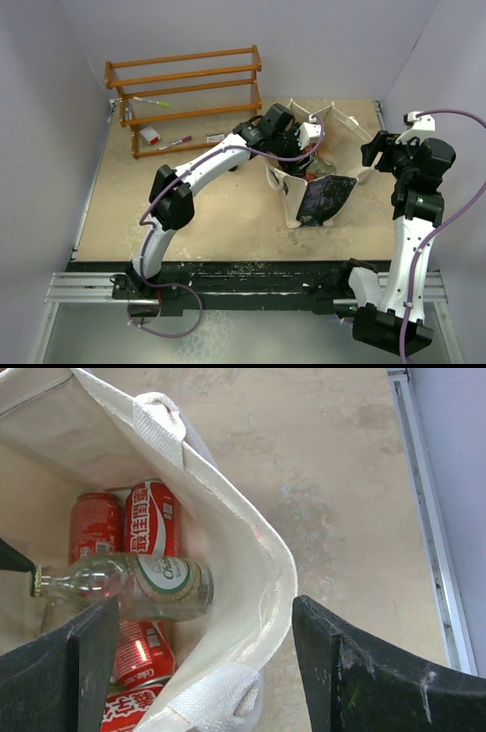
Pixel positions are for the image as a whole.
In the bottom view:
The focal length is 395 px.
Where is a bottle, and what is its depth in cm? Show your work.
Position in the image: (142, 587)
Edge pixels: (32, 578), (212, 593)
Size in pixels = √((212 - 32)² + (593 - 578)²) = 181 px
True size ≈ 16.6 cm
Depth = focal length · true size / size in pixels = 395 · 16.6 / 181 = 36.2 cm
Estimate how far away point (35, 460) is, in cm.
37.8
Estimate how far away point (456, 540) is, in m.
0.473
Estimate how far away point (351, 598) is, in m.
0.449
